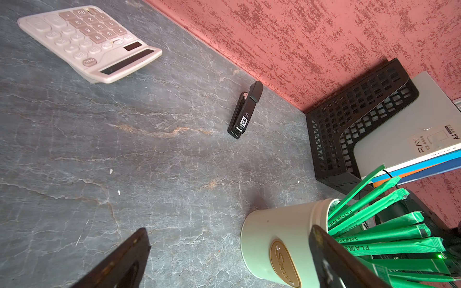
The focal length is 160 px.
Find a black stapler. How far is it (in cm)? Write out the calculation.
Location: (248, 99)
Endpoints: (232, 135), (257, 81)
Span in pixels = sqrt((257 - 232)^2 + (135 - 81)^2) = 60 px
Physical span: about 14.6 cm
Distance = focal length * physical span / span in pixels = 160 * 14.6 / 60 = 38.9 cm
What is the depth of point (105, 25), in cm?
27.0
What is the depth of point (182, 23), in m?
0.437
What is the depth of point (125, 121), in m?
0.252
